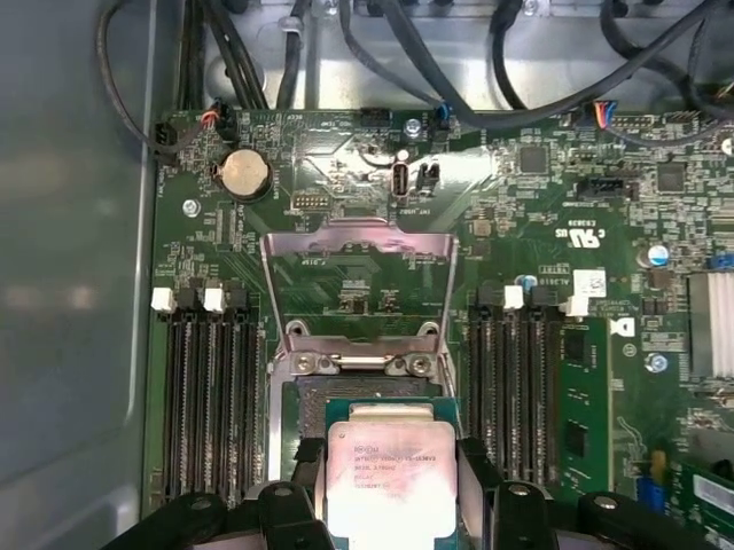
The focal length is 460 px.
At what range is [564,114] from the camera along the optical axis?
195mm

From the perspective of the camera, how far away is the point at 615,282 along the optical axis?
0.189 meters

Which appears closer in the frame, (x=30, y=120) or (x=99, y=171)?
(x=30, y=120)

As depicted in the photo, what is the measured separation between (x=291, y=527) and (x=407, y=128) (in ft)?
0.520

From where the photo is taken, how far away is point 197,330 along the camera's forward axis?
0.187 m

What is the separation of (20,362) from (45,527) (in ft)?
0.174

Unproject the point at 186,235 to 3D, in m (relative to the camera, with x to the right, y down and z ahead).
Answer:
(-0.076, -0.019, 0.194)

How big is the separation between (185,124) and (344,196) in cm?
7.7

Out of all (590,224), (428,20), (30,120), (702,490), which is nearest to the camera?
(30,120)

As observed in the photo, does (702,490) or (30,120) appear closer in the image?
(30,120)

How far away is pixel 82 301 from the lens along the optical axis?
0.152m

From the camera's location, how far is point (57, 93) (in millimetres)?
139

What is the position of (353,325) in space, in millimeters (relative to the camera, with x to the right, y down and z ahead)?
(-4, 19, 189)

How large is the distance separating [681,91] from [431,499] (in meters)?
0.200

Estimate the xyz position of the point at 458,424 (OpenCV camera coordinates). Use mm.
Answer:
(32, 49, 154)

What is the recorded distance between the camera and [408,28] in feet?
0.471

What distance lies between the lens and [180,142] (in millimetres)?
181

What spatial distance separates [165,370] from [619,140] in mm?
215

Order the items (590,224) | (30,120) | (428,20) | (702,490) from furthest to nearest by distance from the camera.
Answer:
(428,20) → (590,224) → (702,490) → (30,120)

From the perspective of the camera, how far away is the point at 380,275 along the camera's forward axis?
19.1 cm

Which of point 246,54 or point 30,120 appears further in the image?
point 246,54

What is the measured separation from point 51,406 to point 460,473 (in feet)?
0.422

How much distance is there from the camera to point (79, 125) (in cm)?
14.9
